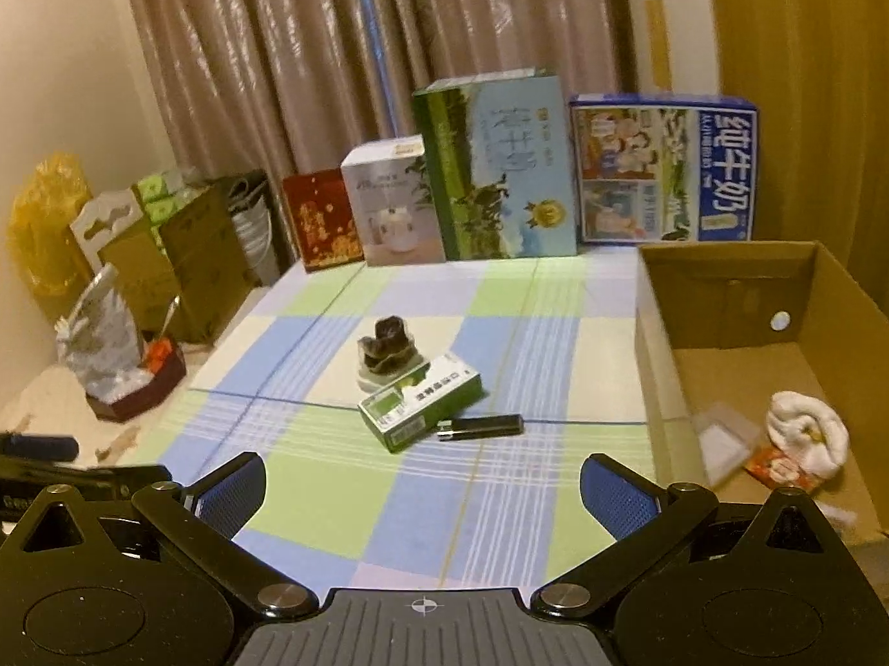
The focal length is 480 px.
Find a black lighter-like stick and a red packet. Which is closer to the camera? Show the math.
Black lighter-like stick: pixel (481, 428), depth ≈ 44.7 cm
Red packet: pixel (783, 468), depth ≈ 30.6 cm
Comparison: 30.6 < 44.7
Closer: red packet
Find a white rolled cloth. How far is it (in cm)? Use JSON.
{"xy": [810, 429], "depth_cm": 29.7}
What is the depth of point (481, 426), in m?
0.447
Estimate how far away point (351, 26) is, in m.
1.325
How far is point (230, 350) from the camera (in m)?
0.658
